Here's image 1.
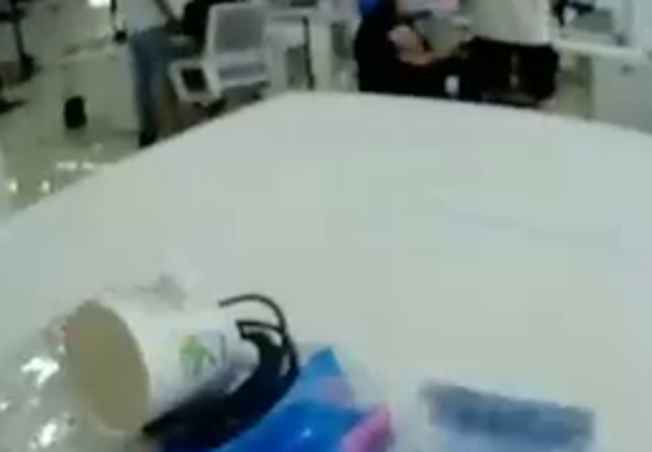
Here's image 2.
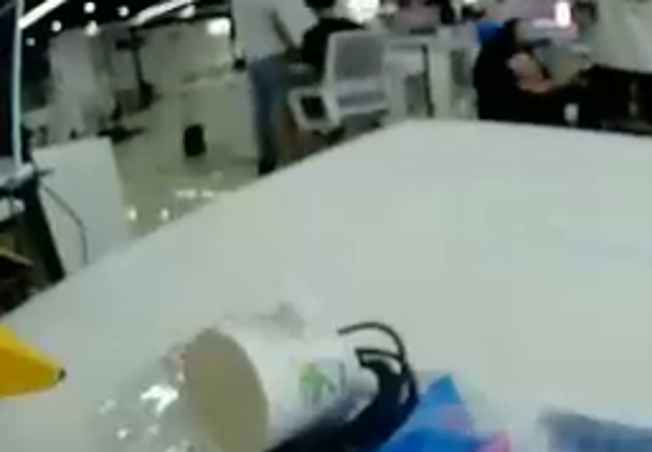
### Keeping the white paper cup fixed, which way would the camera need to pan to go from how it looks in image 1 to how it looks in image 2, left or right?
left

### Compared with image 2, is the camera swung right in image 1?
yes

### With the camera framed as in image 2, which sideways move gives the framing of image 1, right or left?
right

